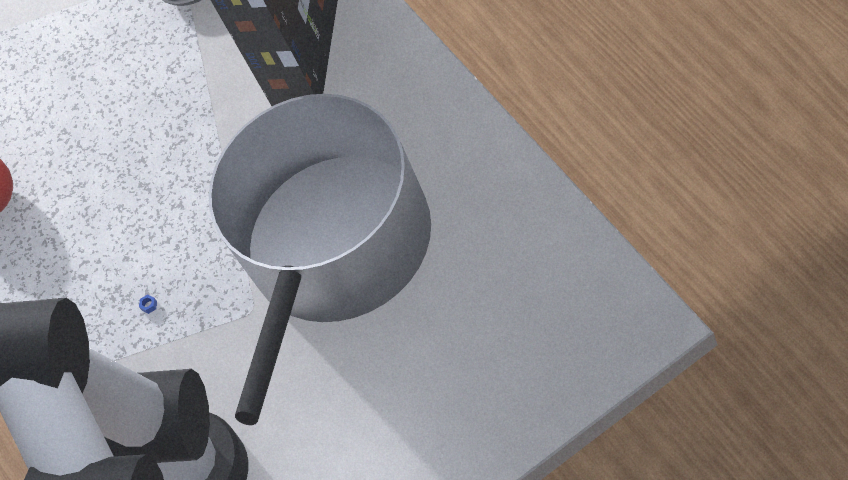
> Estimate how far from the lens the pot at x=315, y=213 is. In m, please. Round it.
Depth: 2.3 metres.
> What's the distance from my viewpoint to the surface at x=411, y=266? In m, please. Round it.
I'd say 2.3 metres.
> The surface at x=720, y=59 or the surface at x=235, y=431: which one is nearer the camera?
The surface at x=235, y=431 is closer to the camera.
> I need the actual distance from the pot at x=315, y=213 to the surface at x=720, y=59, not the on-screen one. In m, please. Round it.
1.0 metres
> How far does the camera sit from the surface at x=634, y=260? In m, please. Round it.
Depth: 2.2 metres.
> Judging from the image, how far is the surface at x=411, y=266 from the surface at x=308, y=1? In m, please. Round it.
It comes to 0.3 metres.
